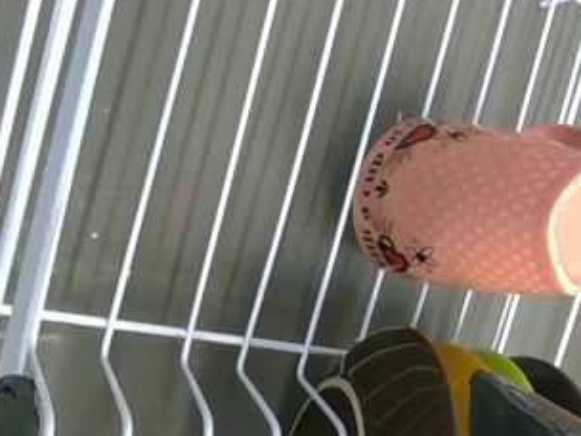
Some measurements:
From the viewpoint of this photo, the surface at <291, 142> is 31.8cm away.
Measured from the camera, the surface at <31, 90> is 25.0cm away.
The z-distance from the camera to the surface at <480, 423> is 13.8cm.
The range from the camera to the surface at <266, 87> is 30.6cm.
